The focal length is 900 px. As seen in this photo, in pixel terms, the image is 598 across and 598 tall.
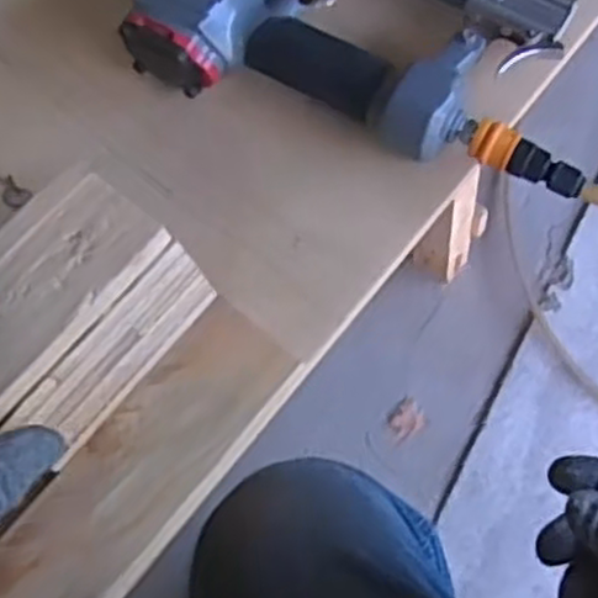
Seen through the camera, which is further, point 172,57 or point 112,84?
point 112,84

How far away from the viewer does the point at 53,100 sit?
1.856ft

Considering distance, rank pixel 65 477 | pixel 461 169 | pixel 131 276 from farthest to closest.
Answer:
pixel 461 169
pixel 65 477
pixel 131 276

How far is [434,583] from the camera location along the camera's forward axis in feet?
1.79

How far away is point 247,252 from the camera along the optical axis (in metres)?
0.51

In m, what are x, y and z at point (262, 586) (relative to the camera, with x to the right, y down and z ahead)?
(-0.019, 0.161, 0.534)

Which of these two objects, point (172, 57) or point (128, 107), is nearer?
point (172, 57)

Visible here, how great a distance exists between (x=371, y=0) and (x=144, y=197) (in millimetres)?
190

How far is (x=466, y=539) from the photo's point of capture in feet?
3.35

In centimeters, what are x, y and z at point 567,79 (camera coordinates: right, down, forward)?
(36.4, -29.7, 117.1)

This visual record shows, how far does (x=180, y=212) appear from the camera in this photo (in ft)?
1.73

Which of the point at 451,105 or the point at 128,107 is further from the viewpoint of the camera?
the point at 128,107

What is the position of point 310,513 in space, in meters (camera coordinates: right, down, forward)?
(0.008, 0.125, 0.547)

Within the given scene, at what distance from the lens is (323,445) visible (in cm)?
104.9

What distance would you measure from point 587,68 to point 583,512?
0.89 meters

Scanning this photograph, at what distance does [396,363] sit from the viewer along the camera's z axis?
106.4cm

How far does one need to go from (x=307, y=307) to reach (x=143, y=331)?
0.09m

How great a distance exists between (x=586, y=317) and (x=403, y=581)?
0.63m

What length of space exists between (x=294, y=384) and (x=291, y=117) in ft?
0.55

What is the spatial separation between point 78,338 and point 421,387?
0.70 m

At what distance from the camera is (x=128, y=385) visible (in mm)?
485

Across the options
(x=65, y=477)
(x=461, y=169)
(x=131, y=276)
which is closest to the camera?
(x=131, y=276)

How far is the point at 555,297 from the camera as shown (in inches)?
42.57
